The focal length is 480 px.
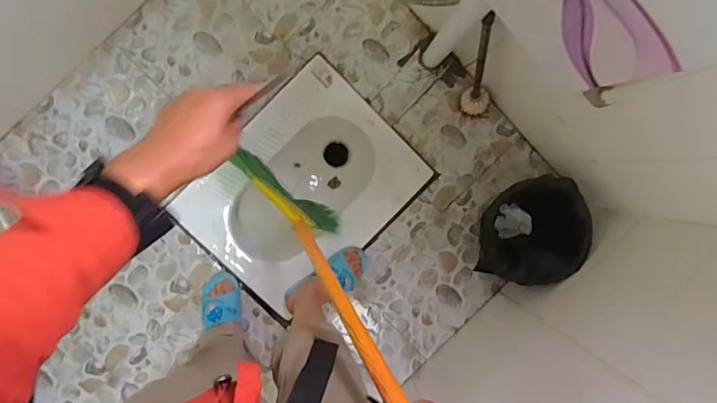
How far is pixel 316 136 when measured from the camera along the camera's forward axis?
53.31 inches

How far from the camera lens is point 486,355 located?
1.098m

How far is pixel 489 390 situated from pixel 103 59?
3.939 ft

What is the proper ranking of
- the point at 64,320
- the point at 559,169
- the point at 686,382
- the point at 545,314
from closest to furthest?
the point at 64,320
the point at 686,382
the point at 545,314
the point at 559,169

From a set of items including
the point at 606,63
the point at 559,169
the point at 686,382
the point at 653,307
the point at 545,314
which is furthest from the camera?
the point at 559,169

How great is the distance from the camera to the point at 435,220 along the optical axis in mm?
1270

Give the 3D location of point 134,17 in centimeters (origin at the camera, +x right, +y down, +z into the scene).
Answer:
(-55.8, -46.0, 119.8)

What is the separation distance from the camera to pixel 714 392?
0.743 m

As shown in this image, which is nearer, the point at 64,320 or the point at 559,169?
the point at 64,320

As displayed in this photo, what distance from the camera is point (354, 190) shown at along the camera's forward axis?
1390mm

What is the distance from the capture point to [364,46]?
1.225m

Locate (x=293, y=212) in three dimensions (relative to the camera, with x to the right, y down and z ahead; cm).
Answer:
(-13.6, 2.3, 101.0)

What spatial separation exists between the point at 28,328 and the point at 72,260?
4.9cm

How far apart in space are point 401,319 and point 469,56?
703mm

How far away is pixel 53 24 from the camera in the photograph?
3.513 ft

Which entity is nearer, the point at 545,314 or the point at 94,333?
the point at 545,314

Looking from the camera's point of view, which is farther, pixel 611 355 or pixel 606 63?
pixel 611 355

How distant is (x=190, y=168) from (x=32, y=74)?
956mm

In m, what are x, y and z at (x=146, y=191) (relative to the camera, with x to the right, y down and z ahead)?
(-0.169, -0.008, 0.384)

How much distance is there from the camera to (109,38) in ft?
3.920

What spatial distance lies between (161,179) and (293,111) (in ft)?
2.788

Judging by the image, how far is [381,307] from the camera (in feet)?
4.180

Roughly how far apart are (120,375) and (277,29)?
3.221 feet
